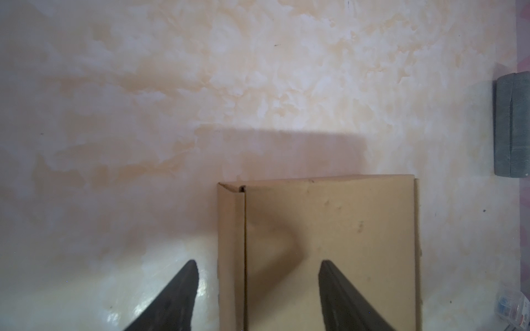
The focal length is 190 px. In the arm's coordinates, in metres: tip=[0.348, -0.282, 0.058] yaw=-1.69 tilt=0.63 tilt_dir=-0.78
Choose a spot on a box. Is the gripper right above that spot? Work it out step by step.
Box: at (293, 223)
Where the gripper would land: (254, 270)
Error right in the picture ≈ 0.023 m
Error up in the picture ≈ 0.020 m
Picture right, in the arm's axes = (cos(yaw), sin(yaw)) = (cos(-1.69), sin(-1.69)) = (-0.119, -0.993)
Picture up, in the arm's axes = (-sin(yaw), cos(yaw)) = (0.993, -0.119)
Move = error right · picture right + error up · picture up = 0.023 · (-0.119, -0.993) + 0.020 · (0.993, -0.119) = (0.017, -0.025) m
Target = tip + move = (0.348, -0.282) + (0.017, -0.025) = (0.365, -0.307) m
Length of the move = √(0.017² + (-0.025)²) = 0.030 m
Lined up (within 0.02 m)? 0.030 ≥ 0.02, so no
